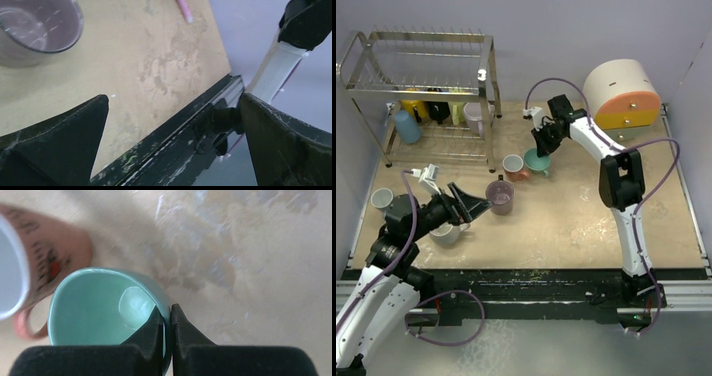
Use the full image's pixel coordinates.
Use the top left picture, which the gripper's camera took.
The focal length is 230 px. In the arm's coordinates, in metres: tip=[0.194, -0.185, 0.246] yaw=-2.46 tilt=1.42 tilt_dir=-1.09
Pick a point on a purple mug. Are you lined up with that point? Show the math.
Purple mug: at (36, 18)
Going straight down, the gripper lands at: (22, 134)
Error right in the picture ≈ -0.035 m, ignoring height (the point only appears right of the landing spot because of the viewpoint)
Error up in the picture ≈ 0.146 m
Picture right, in the arm's axes = (cos(yaw), sin(yaw)) = (cos(-2.46), sin(-2.46)) = (-0.777, -0.630)
Picture up, in the arm's axes = (-sin(yaw), cos(yaw)) = (0.630, -0.777)
Move = error right · picture right + error up · picture up = -0.035 · (-0.777, -0.630) + 0.146 · (0.630, -0.777) = (0.119, -0.091) m
Goal = tip + move = (0.194, -0.185) + (0.119, -0.091) = (0.313, -0.276) m
Distance to move = √(0.119² + (-0.091)²) = 0.150 m
Lined up (within 0.02 m)? 0.150 ≥ 0.02, so no
